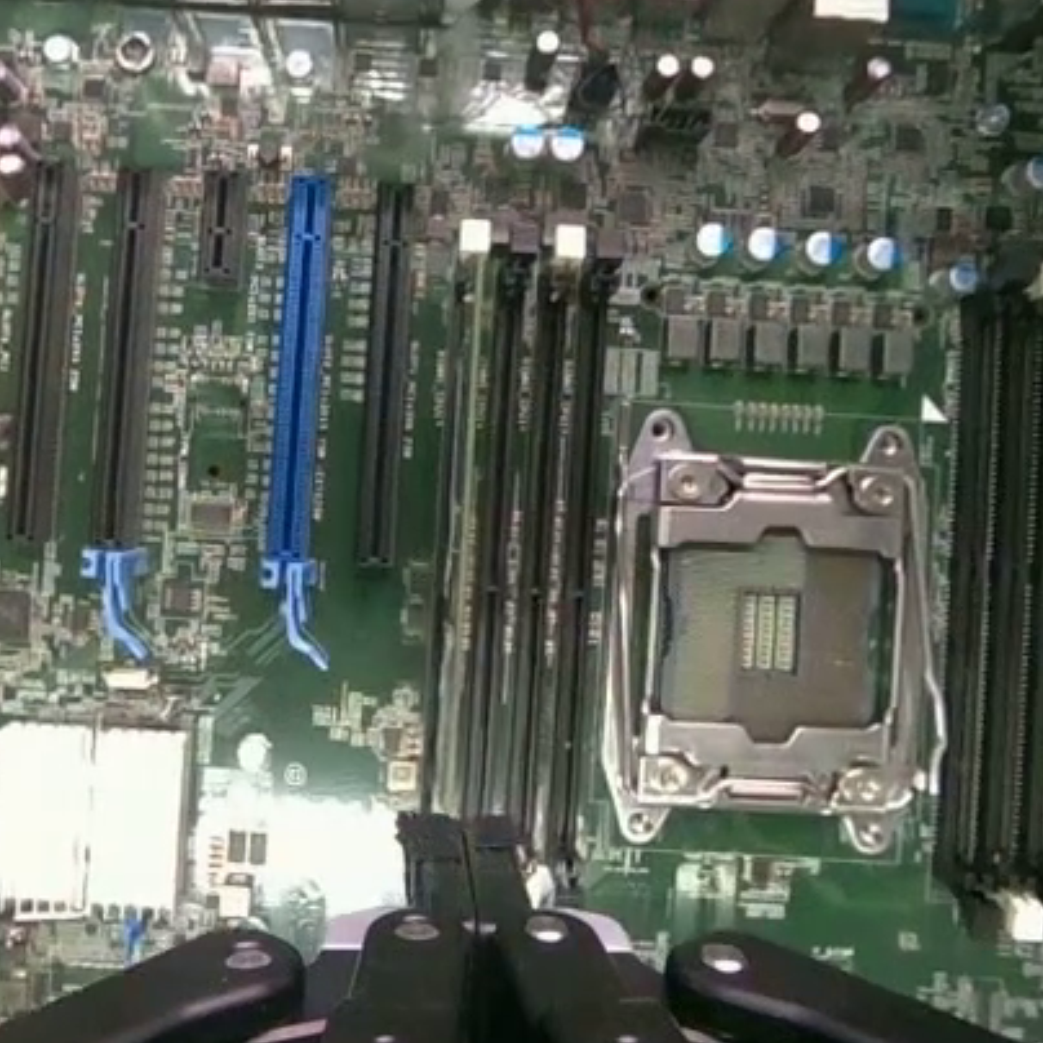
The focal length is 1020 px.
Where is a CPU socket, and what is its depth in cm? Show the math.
Location: (770, 672)
Edge pixels: (768, 810), (784, 462)
Span in pixels = √((784 - 768)² + (810 - 462)²) = 348 px
Real span ≈ 8.3 cm
Depth = focal length × real span / span in pixels = 1020 × 8.3 / 348 = 24.3 cm
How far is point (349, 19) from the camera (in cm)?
24.9
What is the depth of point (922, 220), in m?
0.248
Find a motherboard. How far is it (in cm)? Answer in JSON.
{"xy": [530, 414], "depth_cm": 24.3}
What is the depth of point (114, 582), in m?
0.228
